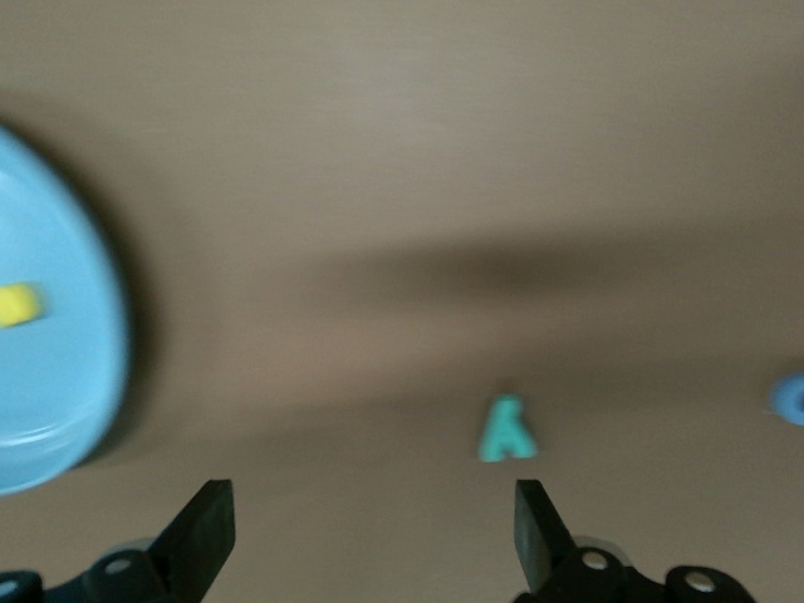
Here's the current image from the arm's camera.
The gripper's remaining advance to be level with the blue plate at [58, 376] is 88 millimeters.
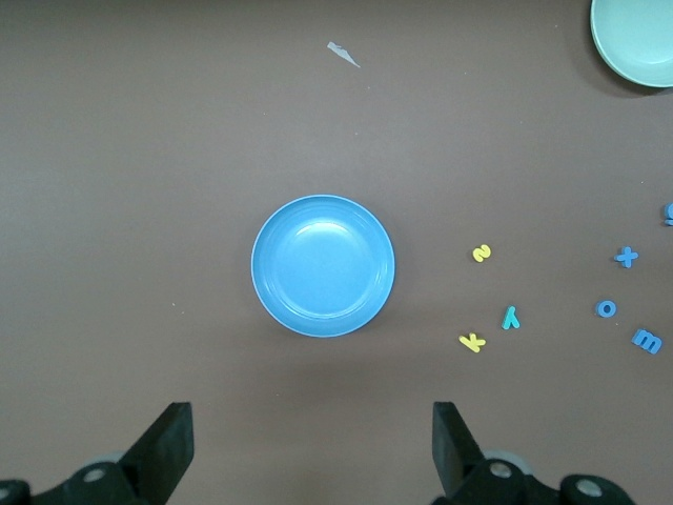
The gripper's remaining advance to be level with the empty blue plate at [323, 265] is 418 millimeters.
